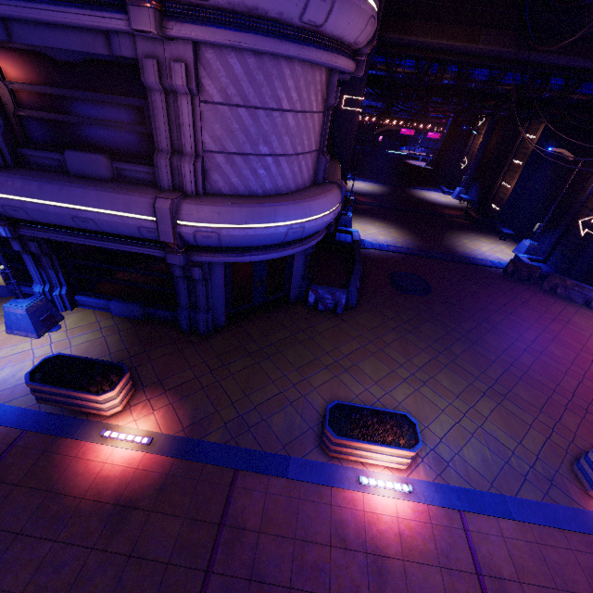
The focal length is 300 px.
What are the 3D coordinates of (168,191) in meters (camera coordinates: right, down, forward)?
(-3.15, -2.59, 7.29)

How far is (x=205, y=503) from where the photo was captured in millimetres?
6086

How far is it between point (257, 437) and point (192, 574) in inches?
105

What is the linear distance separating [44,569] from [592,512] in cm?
1116

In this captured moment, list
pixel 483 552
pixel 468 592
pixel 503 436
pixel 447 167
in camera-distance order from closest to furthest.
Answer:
pixel 468 592
pixel 483 552
pixel 503 436
pixel 447 167

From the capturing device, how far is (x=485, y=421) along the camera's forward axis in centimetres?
847

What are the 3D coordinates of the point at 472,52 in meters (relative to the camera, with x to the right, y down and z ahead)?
(7.61, -10.58, 12.85)

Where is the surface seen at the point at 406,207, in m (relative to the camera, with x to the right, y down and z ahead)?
(9.41, -7.66, 25.41)

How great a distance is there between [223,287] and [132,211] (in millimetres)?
3446

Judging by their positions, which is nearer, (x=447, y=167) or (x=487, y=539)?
(x=487, y=539)

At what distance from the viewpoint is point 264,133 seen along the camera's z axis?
7219mm

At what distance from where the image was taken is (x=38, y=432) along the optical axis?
22.5ft

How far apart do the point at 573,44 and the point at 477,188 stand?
62.8 ft

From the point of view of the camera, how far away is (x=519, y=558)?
5.91 metres

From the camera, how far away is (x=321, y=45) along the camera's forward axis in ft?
21.2

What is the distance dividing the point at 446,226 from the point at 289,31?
20.0 metres

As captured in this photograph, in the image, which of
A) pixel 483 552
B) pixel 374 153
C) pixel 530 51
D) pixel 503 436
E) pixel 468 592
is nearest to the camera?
pixel 468 592

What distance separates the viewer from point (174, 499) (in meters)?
6.08

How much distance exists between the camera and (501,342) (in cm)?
1152

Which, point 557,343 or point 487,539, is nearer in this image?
point 487,539

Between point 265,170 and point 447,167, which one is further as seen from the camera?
point 447,167

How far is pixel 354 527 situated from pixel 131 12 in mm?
10441

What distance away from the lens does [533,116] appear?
16.4 metres
